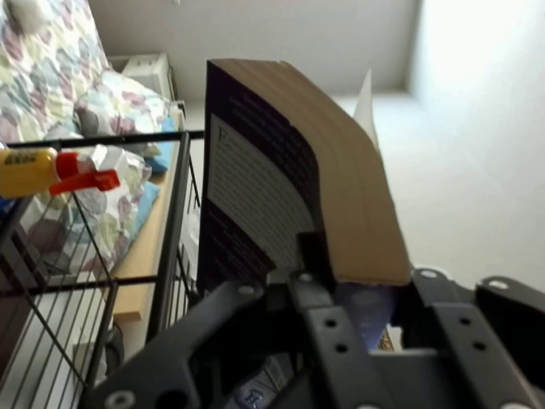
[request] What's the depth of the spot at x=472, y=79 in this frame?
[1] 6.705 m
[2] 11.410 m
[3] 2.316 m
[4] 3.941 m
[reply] [3]
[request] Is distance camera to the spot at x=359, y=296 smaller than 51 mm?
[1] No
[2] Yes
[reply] [1]
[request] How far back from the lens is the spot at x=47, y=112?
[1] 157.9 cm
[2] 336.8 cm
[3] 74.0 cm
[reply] [1]
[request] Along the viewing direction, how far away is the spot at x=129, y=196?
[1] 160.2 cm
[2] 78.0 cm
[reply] [1]
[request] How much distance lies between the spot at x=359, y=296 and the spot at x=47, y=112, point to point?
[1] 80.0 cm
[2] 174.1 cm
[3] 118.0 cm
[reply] [2]
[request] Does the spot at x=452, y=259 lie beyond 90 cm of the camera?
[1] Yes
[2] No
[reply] [1]
